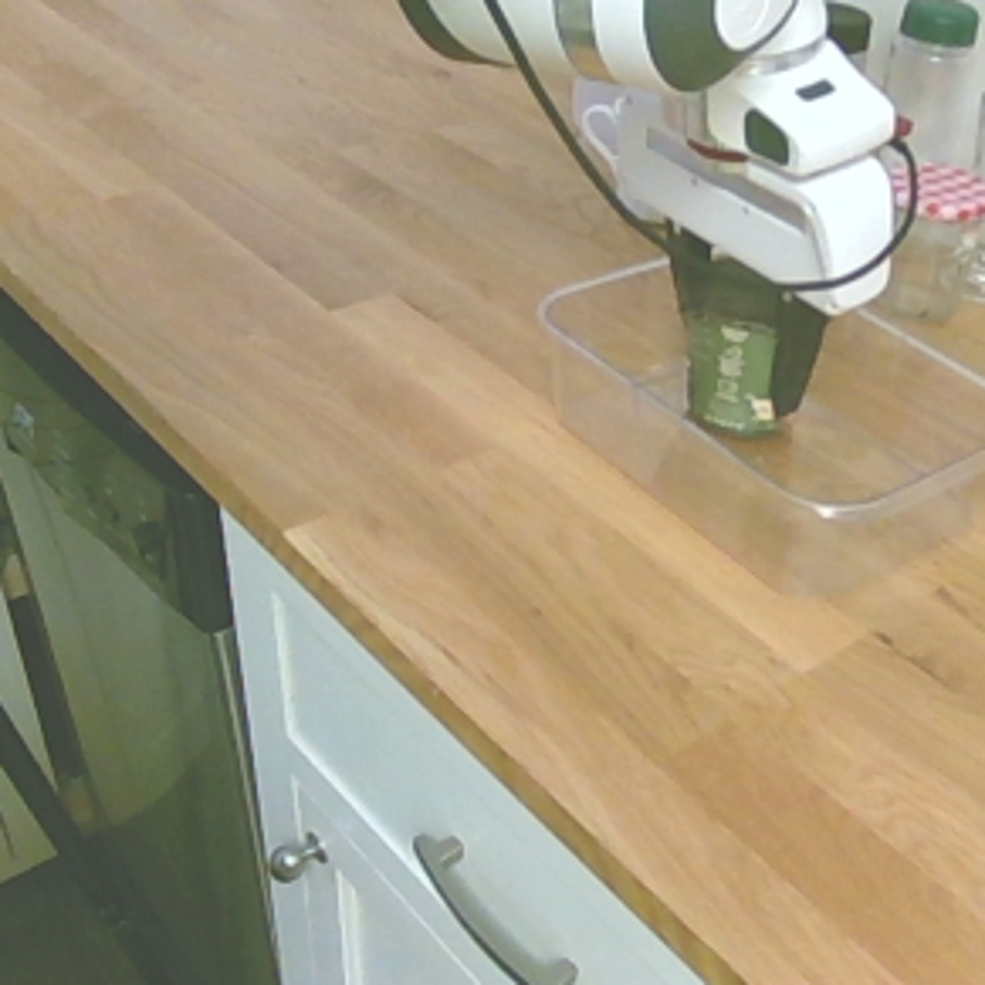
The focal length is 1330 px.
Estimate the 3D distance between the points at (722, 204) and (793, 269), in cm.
6.2
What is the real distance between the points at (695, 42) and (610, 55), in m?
0.039
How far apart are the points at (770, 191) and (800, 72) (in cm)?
6.3
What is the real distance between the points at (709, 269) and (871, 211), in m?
0.159
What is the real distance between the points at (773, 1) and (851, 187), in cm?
10.7
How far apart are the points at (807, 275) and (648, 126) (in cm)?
14.8
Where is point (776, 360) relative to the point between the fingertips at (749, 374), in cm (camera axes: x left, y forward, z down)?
-1.2, -5.3, -0.1
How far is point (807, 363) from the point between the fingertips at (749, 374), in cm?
5.9
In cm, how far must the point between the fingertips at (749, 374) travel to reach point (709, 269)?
6.9
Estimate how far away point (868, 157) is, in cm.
66.6
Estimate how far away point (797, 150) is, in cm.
63.6
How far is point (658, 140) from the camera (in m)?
0.762
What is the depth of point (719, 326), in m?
0.836
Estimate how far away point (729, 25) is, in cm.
56.2
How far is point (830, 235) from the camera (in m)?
0.658
